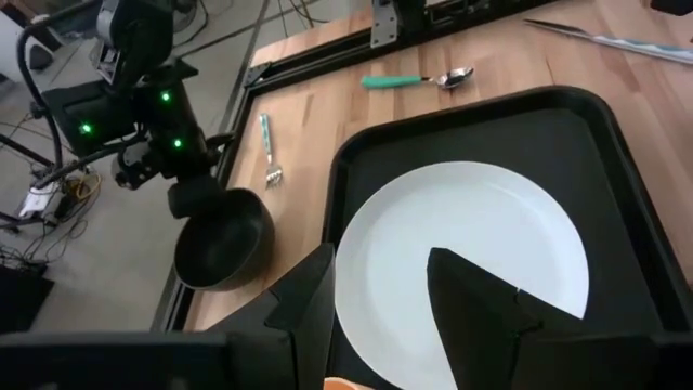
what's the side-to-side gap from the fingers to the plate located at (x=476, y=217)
0.139 m right.
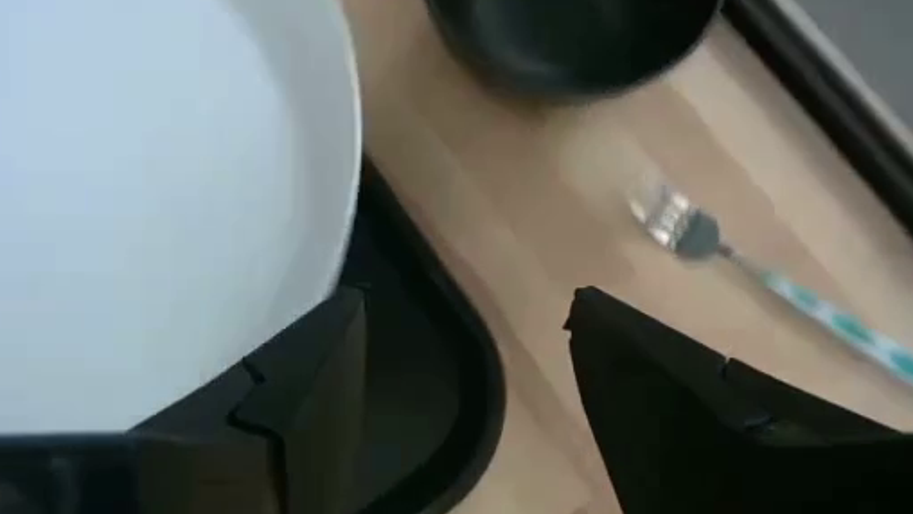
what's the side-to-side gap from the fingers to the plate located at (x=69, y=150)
0.143 m left.
